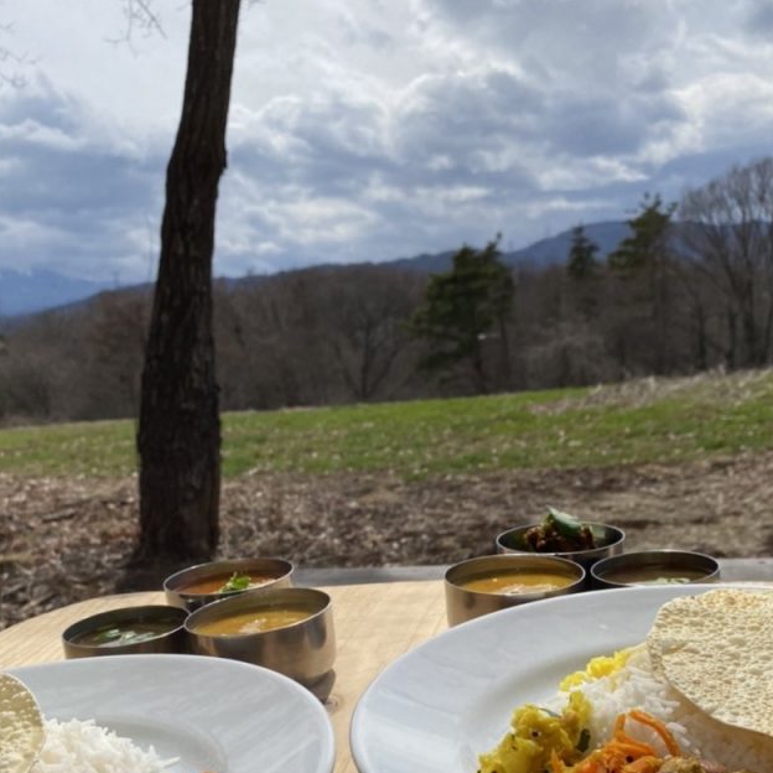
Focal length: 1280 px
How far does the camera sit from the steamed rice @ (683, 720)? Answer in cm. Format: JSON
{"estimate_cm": 60.5}
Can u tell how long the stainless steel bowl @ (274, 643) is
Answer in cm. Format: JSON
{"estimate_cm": 8.5}
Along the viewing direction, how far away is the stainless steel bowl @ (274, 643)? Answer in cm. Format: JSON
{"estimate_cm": 72.3}
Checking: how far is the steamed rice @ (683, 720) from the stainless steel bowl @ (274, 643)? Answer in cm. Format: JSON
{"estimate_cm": 23.7}
